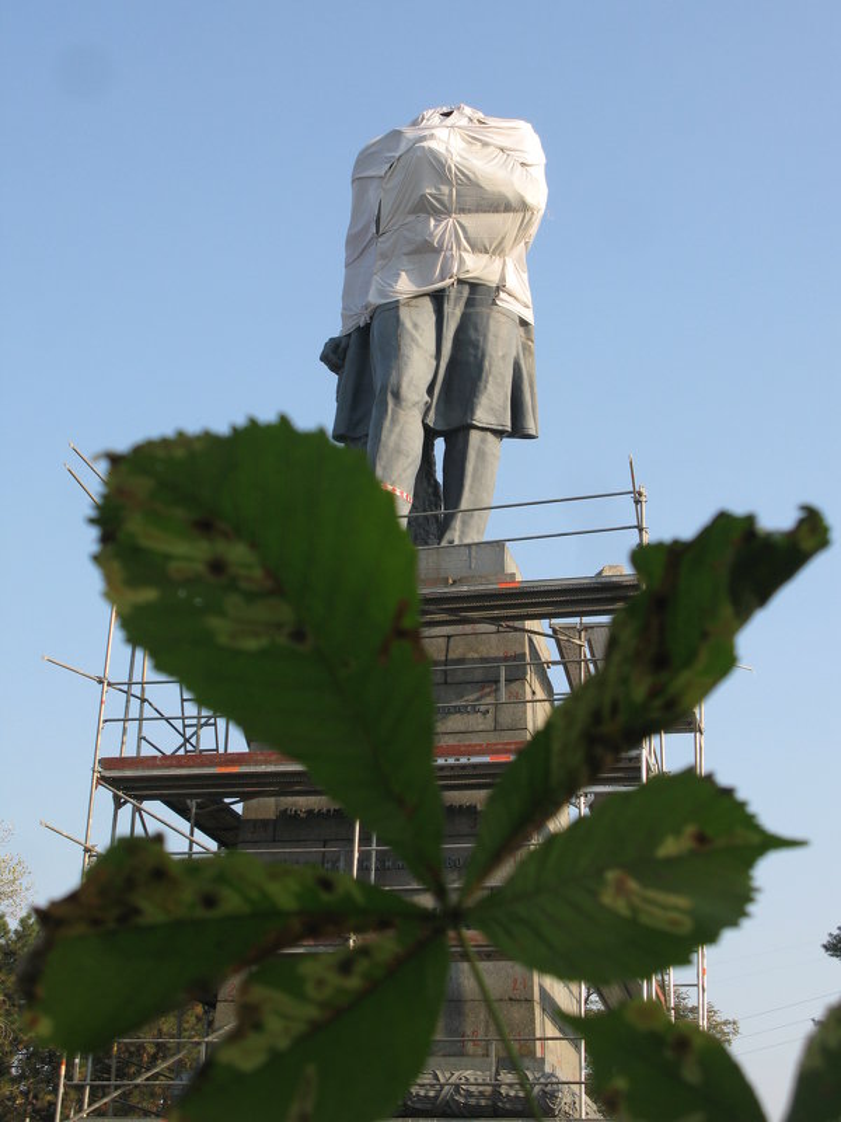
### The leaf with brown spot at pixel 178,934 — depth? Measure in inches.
Approximately 23.8 in

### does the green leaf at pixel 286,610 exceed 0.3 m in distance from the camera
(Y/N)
Y

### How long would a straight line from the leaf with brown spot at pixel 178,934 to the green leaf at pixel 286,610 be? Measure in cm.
Approximately 9.1 cm

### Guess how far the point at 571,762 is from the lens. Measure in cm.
Approximately 60.7 cm

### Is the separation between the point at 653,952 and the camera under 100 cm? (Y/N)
Y

